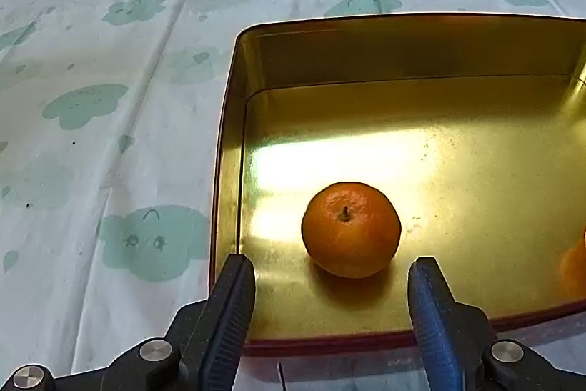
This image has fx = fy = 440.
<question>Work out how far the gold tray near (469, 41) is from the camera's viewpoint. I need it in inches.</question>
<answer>Roughly 10.2 in.</answer>
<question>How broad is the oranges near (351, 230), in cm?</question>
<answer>Roughly 4.2 cm.</answer>
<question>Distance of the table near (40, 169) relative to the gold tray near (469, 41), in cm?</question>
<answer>Roughly 28.5 cm.</answer>
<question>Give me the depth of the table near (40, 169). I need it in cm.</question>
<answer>Roughly 23.8 cm.</answer>
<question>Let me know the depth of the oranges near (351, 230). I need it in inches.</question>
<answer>Roughly 6.9 in.</answer>
